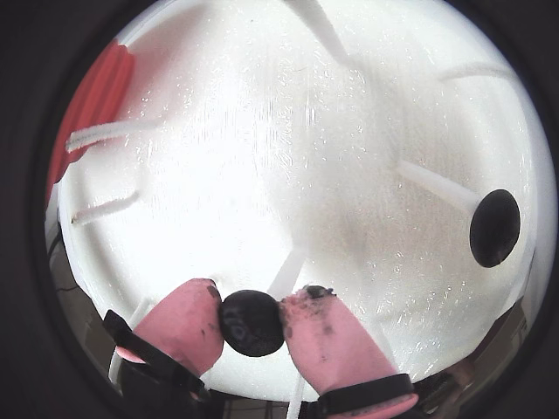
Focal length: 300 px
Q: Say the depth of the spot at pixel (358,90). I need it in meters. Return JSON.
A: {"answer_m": 0.168}
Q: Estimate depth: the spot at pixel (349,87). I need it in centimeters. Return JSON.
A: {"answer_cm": 16.8}
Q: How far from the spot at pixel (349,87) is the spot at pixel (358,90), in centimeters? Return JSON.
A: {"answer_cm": 0.5}
